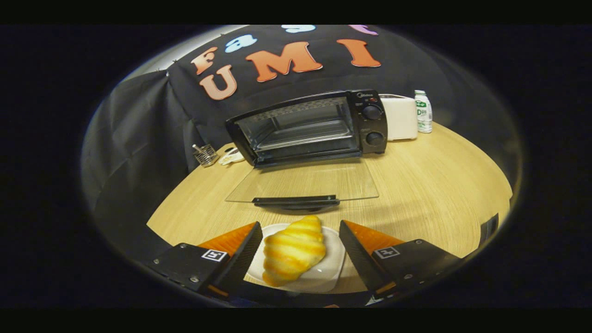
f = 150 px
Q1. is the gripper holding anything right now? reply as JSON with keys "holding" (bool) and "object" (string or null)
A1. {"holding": false, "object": null}

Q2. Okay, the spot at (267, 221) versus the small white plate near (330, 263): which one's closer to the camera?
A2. the small white plate near (330, 263)

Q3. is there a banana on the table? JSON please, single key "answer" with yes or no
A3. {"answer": "no"}

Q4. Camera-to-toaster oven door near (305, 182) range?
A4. 31.5cm

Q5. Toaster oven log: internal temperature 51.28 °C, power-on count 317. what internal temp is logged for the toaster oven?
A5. The logged internal temperature is 51.28 °C.

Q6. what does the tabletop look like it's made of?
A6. It looks like light-colored wood or a wood-look laminate.

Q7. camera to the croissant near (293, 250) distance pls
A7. 14.8cm

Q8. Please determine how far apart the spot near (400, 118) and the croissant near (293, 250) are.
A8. 39.9cm

